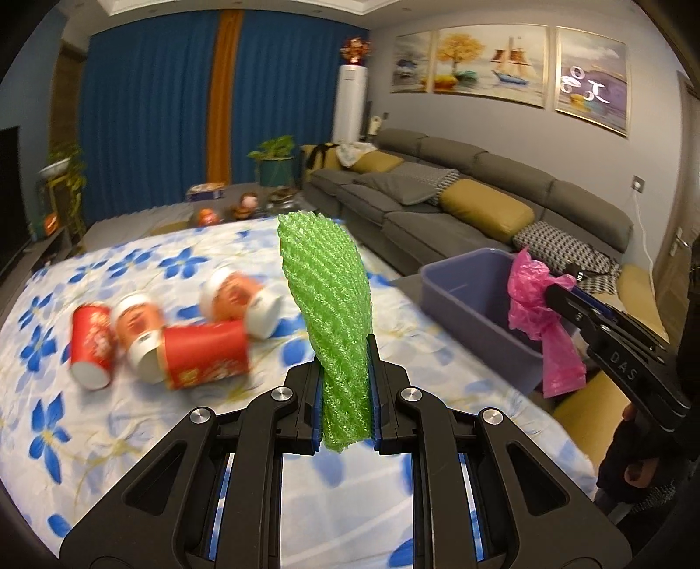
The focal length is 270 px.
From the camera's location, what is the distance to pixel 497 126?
5.435 ft

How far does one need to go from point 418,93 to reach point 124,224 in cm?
341.5

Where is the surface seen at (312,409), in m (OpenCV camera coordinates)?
(-0.010, 0.039, 0.072)

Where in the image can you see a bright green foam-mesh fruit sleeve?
[326,302]

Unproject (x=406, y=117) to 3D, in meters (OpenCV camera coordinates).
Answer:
(0.664, -1.789, 2.519)

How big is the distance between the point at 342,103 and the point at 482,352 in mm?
3369

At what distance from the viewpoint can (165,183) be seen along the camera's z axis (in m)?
2.418

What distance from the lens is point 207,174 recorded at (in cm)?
265.1

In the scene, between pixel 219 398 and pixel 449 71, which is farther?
pixel 449 71

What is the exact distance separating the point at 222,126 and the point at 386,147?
1.875 metres

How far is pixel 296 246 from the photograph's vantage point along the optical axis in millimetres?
120

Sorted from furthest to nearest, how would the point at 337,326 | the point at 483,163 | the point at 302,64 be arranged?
1. the point at 302,64
2. the point at 483,163
3. the point at 337,326

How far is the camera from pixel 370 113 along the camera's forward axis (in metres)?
3.007

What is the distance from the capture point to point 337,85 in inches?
107.44

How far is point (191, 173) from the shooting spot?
253.7 cm

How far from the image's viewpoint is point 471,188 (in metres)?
1.627

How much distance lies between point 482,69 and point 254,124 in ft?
8.193

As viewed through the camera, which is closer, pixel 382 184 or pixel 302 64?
pixel 382 184

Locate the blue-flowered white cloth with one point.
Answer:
(65, 420)
